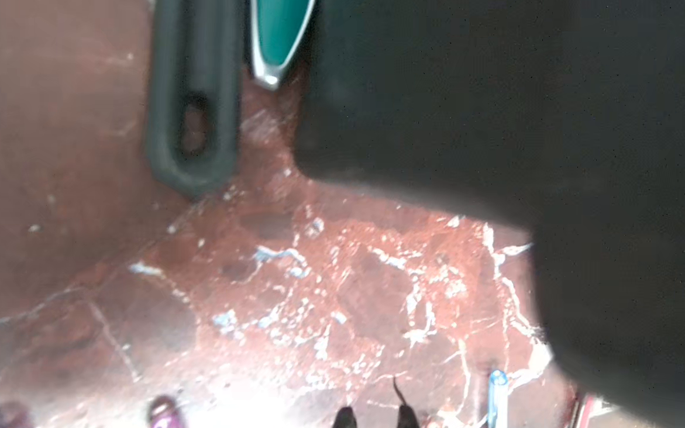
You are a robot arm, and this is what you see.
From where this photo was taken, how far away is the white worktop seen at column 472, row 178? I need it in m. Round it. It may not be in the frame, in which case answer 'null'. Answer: null
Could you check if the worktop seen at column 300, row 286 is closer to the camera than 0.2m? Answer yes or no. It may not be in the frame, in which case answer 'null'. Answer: Yes
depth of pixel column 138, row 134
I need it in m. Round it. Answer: Roughly 0.11m.
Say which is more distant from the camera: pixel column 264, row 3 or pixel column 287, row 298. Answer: Pixel column 287, row 298, by depth.
